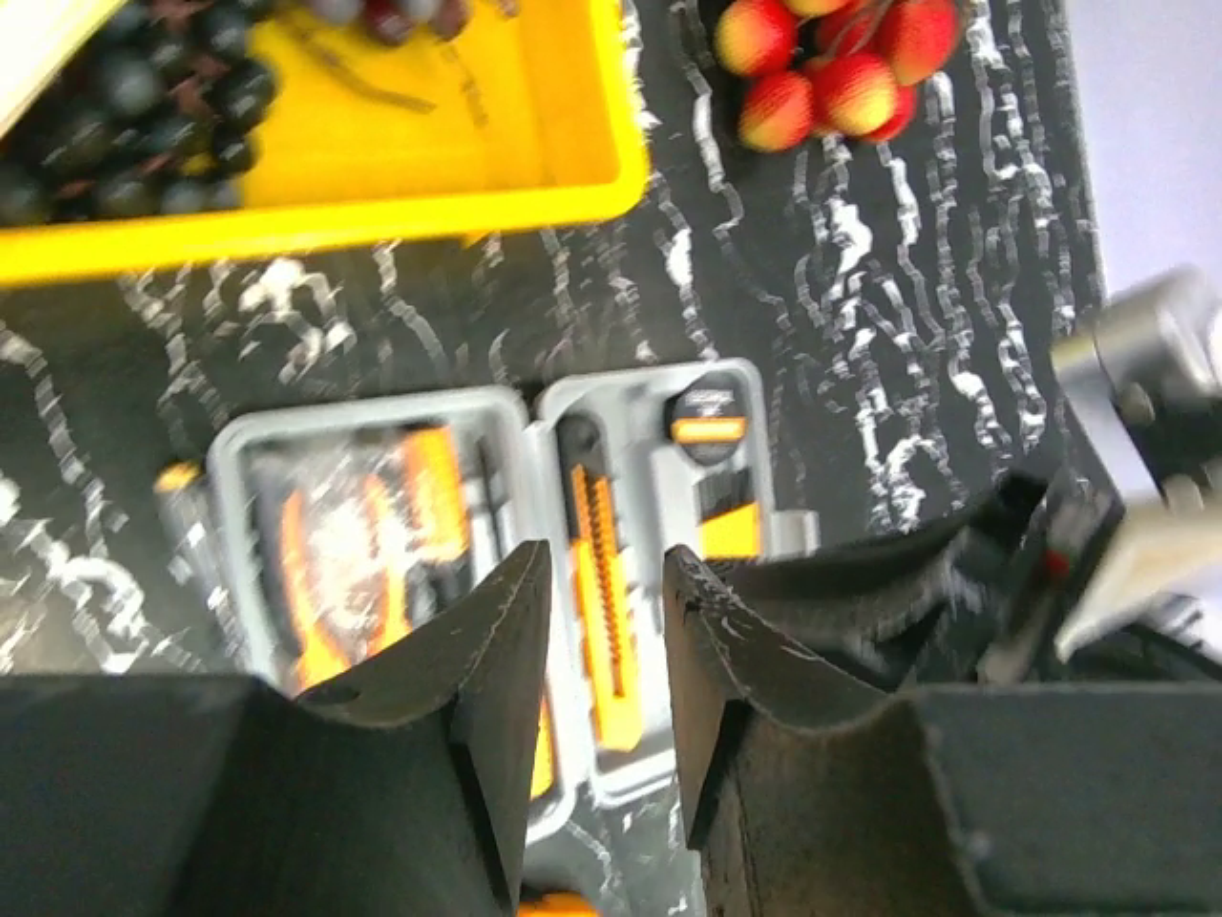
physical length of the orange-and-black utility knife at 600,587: 15.9 centimeters
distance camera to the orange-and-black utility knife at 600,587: 34.3 centimeters
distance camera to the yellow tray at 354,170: 30.0 centimeters
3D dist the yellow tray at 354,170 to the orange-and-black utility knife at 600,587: 20.6 centimeters
